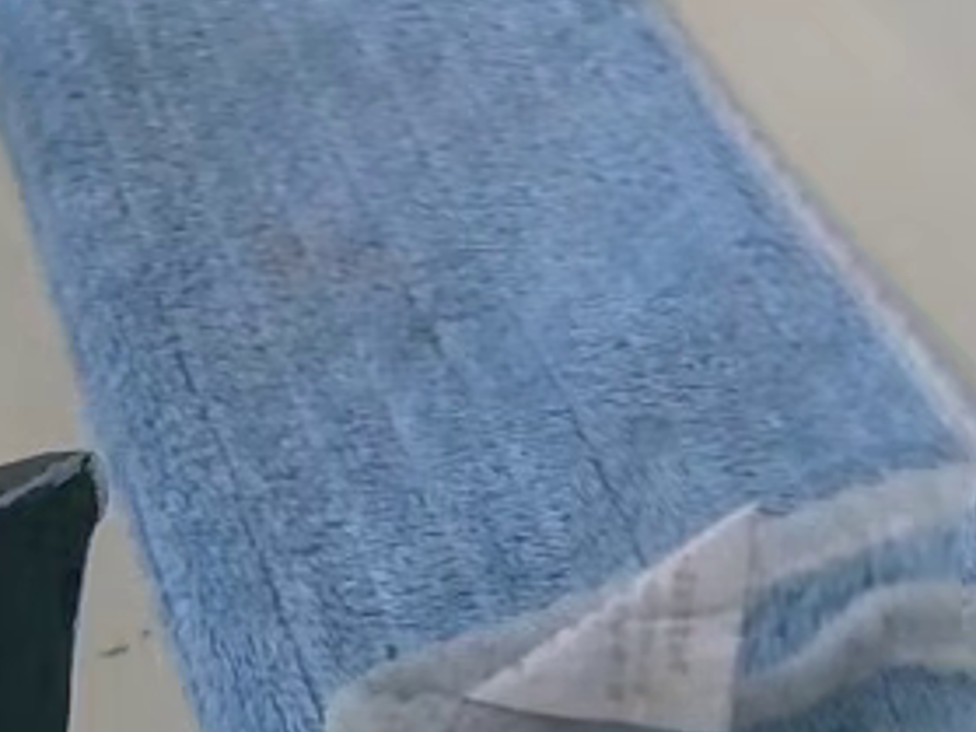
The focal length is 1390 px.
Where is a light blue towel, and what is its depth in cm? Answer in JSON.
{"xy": [358, 285], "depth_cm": 21.1}
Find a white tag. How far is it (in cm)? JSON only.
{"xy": [634, 639], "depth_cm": 18.1}
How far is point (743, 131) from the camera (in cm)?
23.7
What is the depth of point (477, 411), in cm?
20.0
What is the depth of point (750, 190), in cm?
22.9
